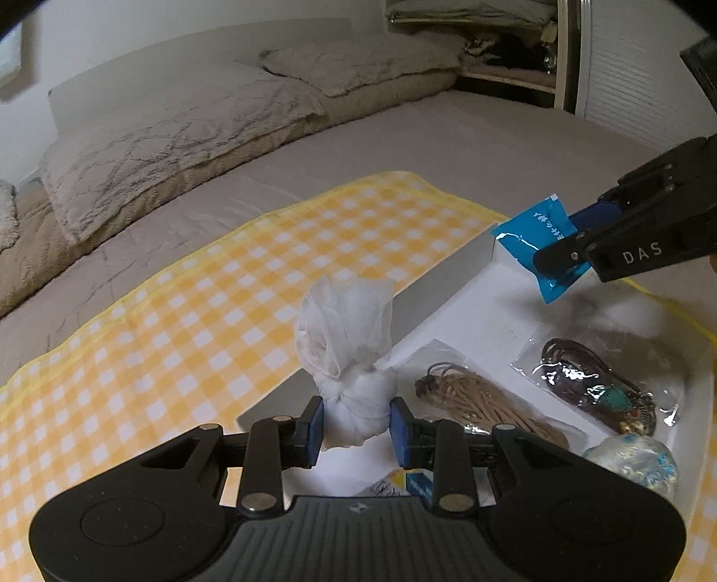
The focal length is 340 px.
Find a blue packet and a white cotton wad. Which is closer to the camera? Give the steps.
Blue packet: pixel (546, 223), depth ≈ 19.5 cm
White cotton wad: pixel (342, 332), depth ≈ 13.6 cm
Depths: 13.6 < 19.5
Answer: white cotton wad
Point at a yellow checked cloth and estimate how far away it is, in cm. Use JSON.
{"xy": [192, 348], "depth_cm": 29.8}
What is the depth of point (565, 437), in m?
0.183
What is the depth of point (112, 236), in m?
0.519
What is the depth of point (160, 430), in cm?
23.9
